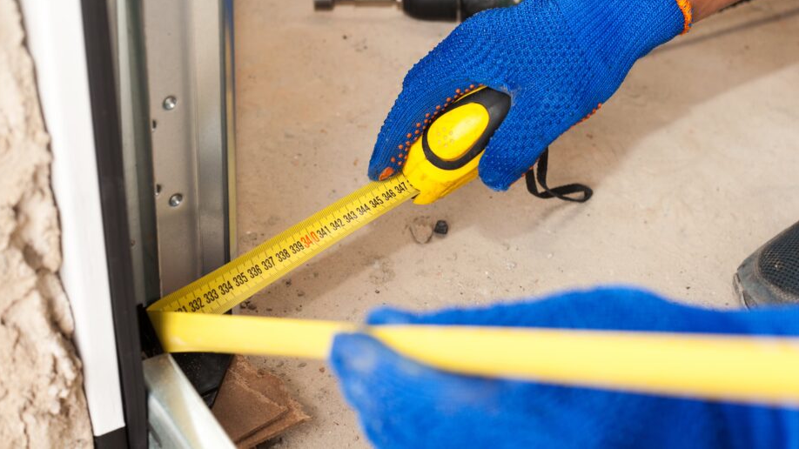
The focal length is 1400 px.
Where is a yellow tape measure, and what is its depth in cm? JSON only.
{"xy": [356, 209], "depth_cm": 88.1}
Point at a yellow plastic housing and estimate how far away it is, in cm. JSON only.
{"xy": [446, 149], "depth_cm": 84.2}
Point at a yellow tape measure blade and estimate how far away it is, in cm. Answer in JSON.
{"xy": [286, 249], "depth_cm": 85.1}
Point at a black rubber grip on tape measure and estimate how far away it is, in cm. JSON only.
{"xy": [494, 121], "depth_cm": 84.2}
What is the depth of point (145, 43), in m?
0.73
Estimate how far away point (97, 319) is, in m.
0.71
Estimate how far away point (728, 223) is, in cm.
105.5
